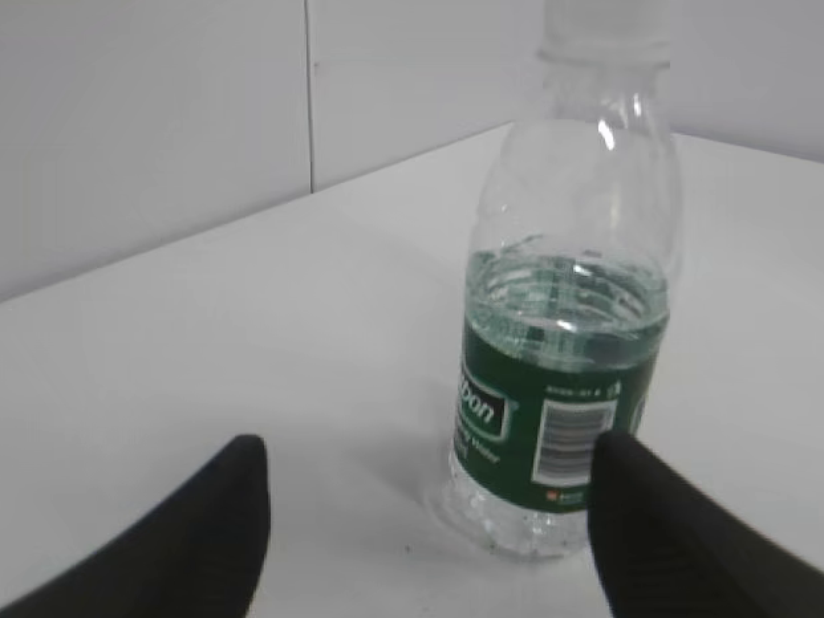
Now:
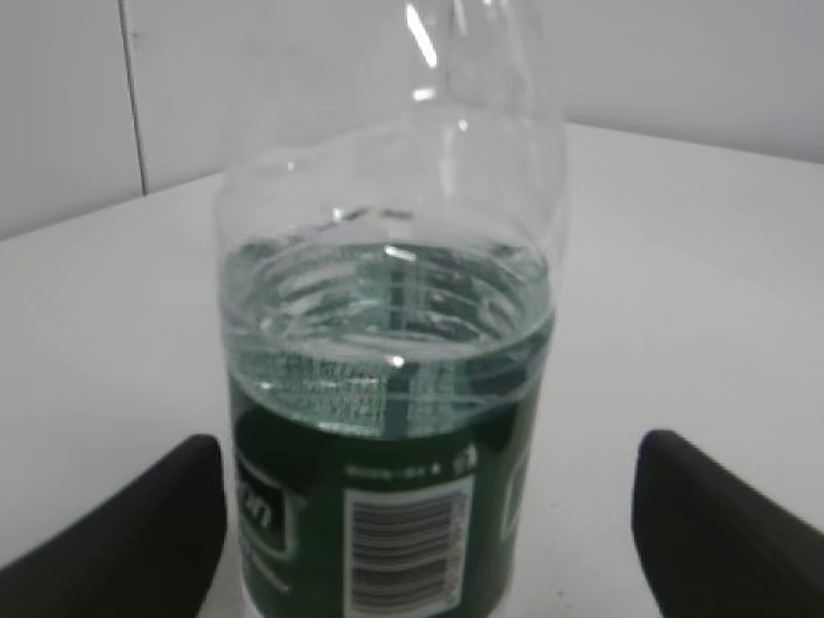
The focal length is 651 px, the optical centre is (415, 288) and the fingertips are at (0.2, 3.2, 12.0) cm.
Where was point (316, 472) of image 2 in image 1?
[527, 388]
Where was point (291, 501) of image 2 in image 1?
[509, 405]
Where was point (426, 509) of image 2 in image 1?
[588, 416]
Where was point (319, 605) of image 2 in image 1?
[516, 469]
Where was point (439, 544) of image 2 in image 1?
[593, 439]
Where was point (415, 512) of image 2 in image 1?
[582, 417]
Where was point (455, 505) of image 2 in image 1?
[605, 416]
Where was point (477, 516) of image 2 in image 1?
[615, 425]
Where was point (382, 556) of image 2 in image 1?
[560, 441]
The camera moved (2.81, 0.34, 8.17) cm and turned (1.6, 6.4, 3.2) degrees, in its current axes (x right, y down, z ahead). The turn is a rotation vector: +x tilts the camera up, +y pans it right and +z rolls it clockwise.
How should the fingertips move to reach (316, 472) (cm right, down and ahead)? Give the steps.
Match in image 1: (527, 388)
Lens distortion: small
With the camera's turn undone = (527, 388) rotated by (-1.6, -6.4, -3.2) degrees = (459, 401)
Parallax in x = 459 − 316 = 143 px
Pixels from centre = 459 − 415 = 44 px
Depth = (focal length × move right − pixels from centre × move ahead) ÷ parallax = (651 × 2.81 − 44 × 8.17) ÷ 143 = (1829.31 − 359.48) ÷ 143 = 1469.83 ÷ 143 = 10.3 cm
Right of the camera = (x − centre x) × depth ÷ focal length = (316 − 415) × 10.3 ÷ 651 = -1.6 cm
Down from the camera = (y − centre y) × depth ÷ focal length = (472 − 288) × 10.3 ÷ 651 = 2.9 cm
From the fingertips = (right, down, depth) − fingertips = (-1.6, 2.9, 10.3) − (0.2, 3.2, 12.0) = (-1.8, -0.3, -1.7) cm
Is that point where the fingertips would close? yes
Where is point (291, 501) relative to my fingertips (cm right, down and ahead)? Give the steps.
Match in image 1: (509, 405)
Lens distortion: small
With the camera's turn undone = (509, 405) rotated by (-1.6, -6.4, -3.2) degrees = (443, 419)
Parallax in x = 443 − 291 = 152 px
Pixels from centre = 443 − 415 = 28 px
Depth = (focal length × move right − pixels from centre × move ahead) ÷ parallax = (651 × 2.81 − 28 × 8.17) ÷ 152 = (1829.31 − 228.76) ÷ 152 = 1600.55 ÷ 152 = 10.5 cm
Right of the camera = (x − centre x) × depth ÷ focal length = (291 − 415) × 10.5 ÷ 651 = -2.0 cm
Down from the camera = (y − centre y) × depth ÷ focal length = (501 − 288) × 10.5 ÷ 651 = 3.4 cm
From the fingertips = (right, down, depth) − fingertips = (-2.0, 3.4, 10.5) − (0.2, 3.2, 12.0) = (-2.2, 0.2, -1.5) cm
Is that point where the fingertips would close? maybe
